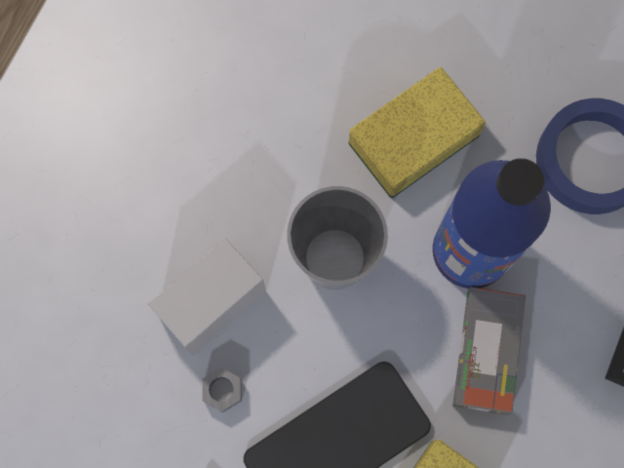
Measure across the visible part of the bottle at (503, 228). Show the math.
True span ≈ 6.5 cm
Edges: (452, 201), (532, 243)
Span in pixels = √((532 - 452)² + (243 - 201)²) = 90 px
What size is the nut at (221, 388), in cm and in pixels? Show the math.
True span ≈ 3.7 cm
Edges: (221, 368), (221, 411)
Span in pixels = 411 - 368 = 43 px
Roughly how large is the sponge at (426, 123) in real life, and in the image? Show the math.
True span ≈ 10.7 cm
Edges: (367, 166), (465, 96)
Span in pixels = √((465 - 367)² + (166 - 96)²) = 120 px
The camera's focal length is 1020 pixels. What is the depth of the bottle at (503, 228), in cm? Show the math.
Depth = focal length · true span / span in pixels = 1020 · 6.5 / 90 = 73.7 cm
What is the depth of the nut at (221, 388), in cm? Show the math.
Depth = focal length · true span / span in pixels = 1020 · 3.7 / 43 = 87.8 cm
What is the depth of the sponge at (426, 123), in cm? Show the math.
Depth = focal length · true span / span in pixels = 1020 · 10.7 / 120 = 91.0 cm
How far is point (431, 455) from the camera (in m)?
0.82
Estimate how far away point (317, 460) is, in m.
0.85
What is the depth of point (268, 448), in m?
0.85
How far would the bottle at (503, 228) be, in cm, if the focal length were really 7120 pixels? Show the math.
Depth = focal length · true span / span in pixels = 7120 · 6.5 / 90 = 514.2 cm
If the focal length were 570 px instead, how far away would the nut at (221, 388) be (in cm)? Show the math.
Depth = focal length · true span / span in pixels = 570 · 3.7 / 43 = 49.0 cm
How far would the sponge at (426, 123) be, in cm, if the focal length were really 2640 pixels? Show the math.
Depth = focal length · true span / span in pixels = 2640 · 10.7 / 120 = 235.4 cm
